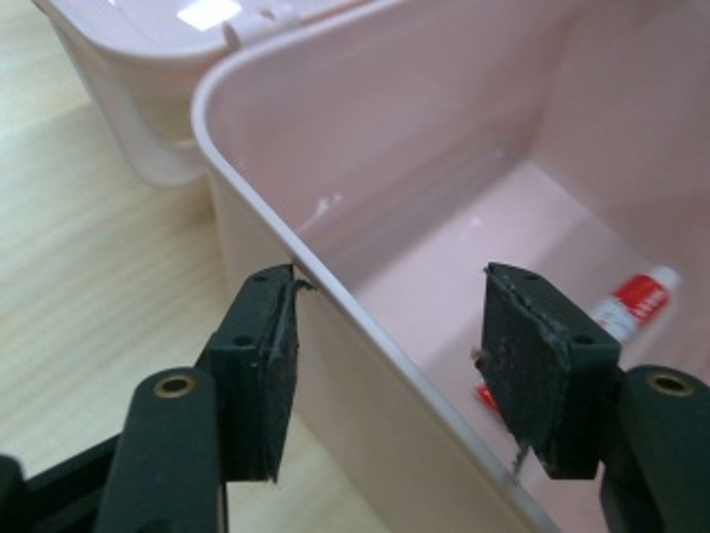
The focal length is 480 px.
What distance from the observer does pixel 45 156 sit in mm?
247

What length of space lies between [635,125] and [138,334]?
26.2 cm

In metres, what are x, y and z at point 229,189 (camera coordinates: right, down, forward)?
(-0.029, -0.017, 0.110)

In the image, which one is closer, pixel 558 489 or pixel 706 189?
pixel 558 489

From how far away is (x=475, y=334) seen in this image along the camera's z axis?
231mm

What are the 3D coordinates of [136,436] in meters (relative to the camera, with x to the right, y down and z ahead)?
(-0.026, 0.020, 0.057)

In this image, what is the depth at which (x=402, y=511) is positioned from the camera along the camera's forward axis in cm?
16.5

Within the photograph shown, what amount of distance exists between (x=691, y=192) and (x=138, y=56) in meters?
0.26

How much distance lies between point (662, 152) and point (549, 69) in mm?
72

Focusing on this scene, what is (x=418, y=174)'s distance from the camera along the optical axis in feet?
0.83

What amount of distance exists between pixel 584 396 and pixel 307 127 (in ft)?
0.45

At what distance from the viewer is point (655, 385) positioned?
6.6cm

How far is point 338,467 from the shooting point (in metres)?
0.20

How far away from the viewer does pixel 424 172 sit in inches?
10.11

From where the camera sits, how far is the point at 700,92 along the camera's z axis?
219 mm

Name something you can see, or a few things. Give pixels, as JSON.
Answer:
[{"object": "red band", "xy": [637, 303]}]

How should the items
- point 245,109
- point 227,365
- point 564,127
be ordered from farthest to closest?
point 564,127 → point 245,109 → point 227,365

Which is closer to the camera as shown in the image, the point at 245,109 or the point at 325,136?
the point at 245,109
